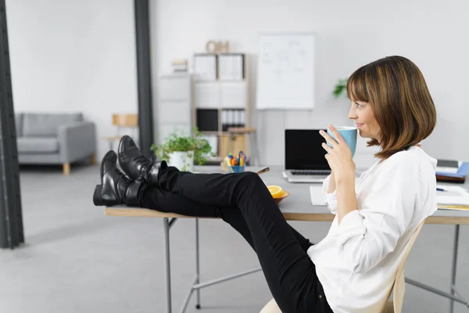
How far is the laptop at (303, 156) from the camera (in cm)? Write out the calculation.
Endpoints: (306, 129), (306, 182)
True size ≈ 25.8 cm
Apparent size = 182 − 129 = 53 px
Focal length ≈ 440 px
Depth = focal length × true size / apparent size = 440 × 25.8 / 53 = 214.2 cm
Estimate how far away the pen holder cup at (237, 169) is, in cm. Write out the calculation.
Endpoints: (228, 169), (244, 169)
True size ≈ 7.4 cm
Apparent size = 244 − 228 = 16 px
Depth = focal length × true size / apparent size = 440 × 7.4 / 16 = 203.5 cm
